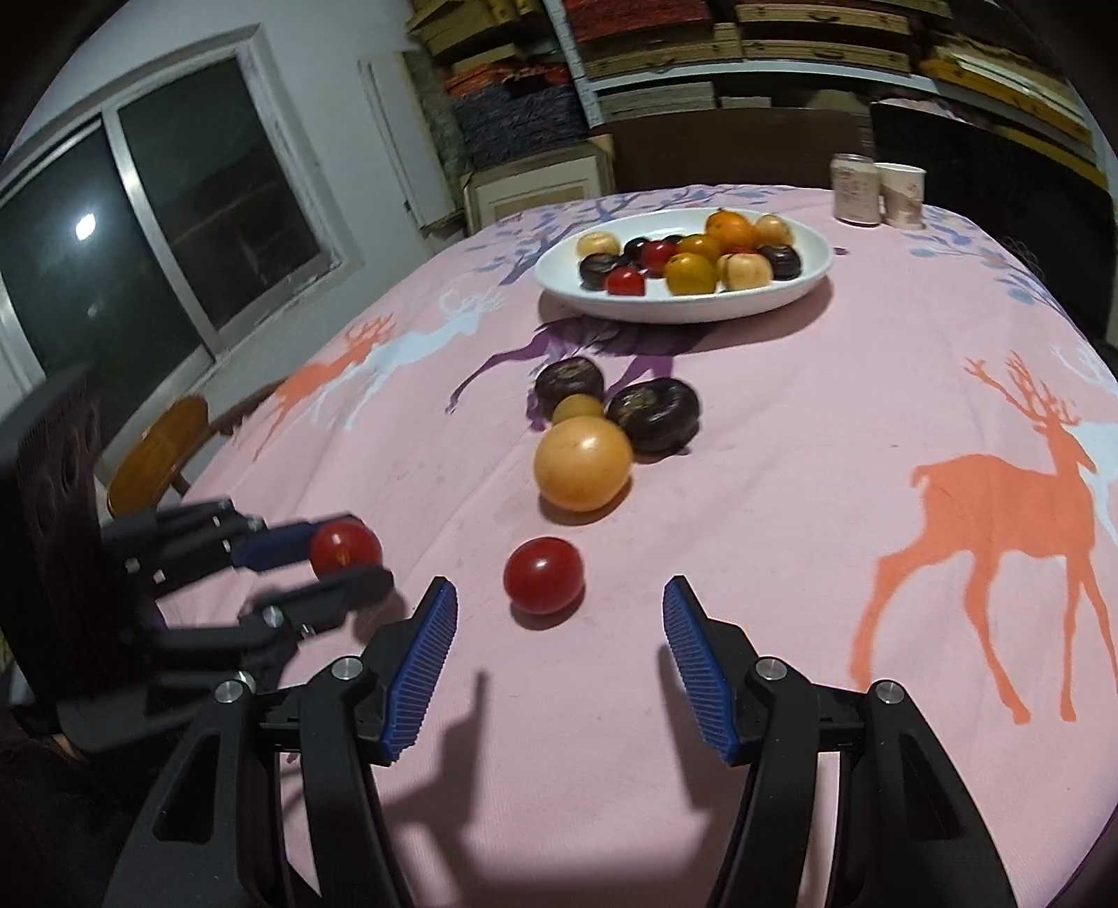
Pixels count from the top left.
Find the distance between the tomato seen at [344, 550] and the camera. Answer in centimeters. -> 14.4 cm
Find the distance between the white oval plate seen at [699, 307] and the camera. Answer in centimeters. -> 23.9 cm
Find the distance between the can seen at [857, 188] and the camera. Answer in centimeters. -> 33.6 cm
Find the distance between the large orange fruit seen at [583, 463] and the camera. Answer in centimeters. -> 17.8 cm
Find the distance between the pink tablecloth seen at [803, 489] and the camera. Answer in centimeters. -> 16.7 cm
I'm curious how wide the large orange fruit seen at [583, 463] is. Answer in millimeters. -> 41 mm
